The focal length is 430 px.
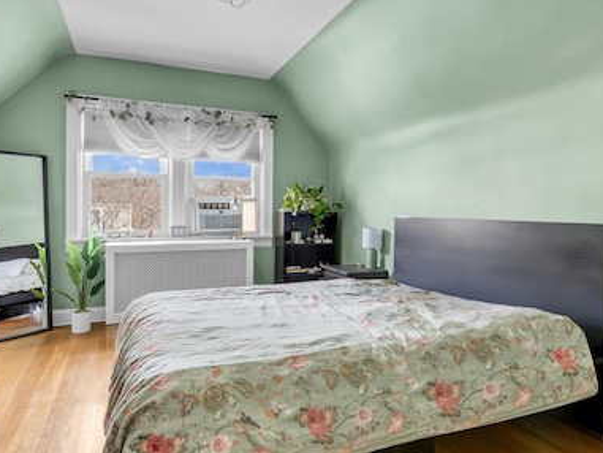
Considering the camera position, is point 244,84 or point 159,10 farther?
point 244,84

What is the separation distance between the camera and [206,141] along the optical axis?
467 centimetres

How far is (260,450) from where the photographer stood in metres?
1.37

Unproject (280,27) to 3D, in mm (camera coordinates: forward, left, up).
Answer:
(3505, 166, 1642)

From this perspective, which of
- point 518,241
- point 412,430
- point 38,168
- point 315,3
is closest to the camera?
point 412,430

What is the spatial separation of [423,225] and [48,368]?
9.86 feet

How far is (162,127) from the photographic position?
449cm

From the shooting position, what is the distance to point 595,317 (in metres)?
2.22

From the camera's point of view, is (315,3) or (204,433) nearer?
(204,433)

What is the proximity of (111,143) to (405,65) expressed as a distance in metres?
2.98

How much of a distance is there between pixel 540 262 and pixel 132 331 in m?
2.27

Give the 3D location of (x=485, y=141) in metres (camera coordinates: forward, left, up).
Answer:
(2.97, -1.29, 0.60)

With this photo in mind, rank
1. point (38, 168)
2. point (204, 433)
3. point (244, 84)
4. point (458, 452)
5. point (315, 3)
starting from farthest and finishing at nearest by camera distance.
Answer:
point (244, 84) → point (38, 168) → point (315, 3) → point (458, 452) → point (204, 433)

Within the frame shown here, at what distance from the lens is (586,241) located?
2.23 m

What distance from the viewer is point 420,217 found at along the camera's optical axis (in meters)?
3.55

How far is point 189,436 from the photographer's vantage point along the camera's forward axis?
130 centimetres

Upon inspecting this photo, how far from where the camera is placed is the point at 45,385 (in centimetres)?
281

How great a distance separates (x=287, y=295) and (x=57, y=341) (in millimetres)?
2345

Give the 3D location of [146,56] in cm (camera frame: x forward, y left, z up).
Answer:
(422, 153, 168)

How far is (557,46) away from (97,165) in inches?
160

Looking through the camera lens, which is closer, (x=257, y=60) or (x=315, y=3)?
(x=315, y=3)

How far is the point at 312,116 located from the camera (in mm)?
4958

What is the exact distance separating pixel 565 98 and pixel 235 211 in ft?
11.3
